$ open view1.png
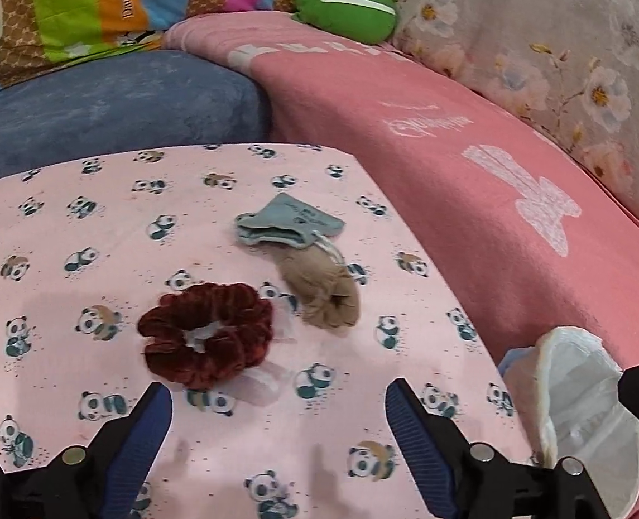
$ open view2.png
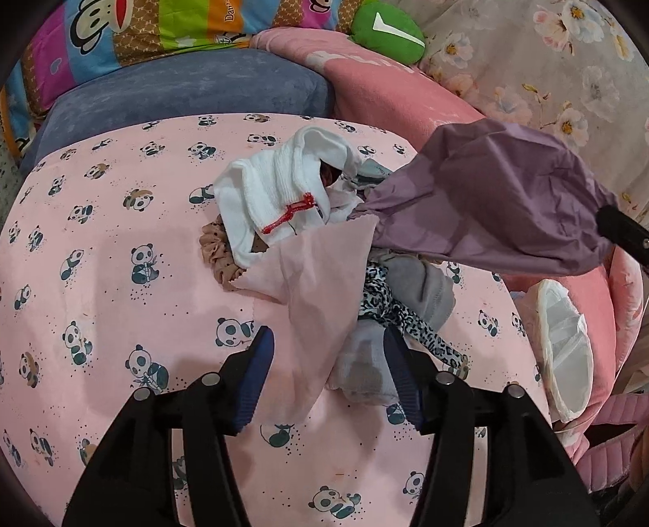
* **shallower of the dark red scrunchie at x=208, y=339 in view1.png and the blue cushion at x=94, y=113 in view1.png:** dark red scrunchie
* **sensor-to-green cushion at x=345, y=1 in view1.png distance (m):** 0.88
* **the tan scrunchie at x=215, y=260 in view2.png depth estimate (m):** 0.17
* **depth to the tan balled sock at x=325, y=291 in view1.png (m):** 0.24
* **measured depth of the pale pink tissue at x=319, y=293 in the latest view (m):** 0.15
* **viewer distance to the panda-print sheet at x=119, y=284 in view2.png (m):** 0.14
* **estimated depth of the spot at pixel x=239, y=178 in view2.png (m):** 0.16
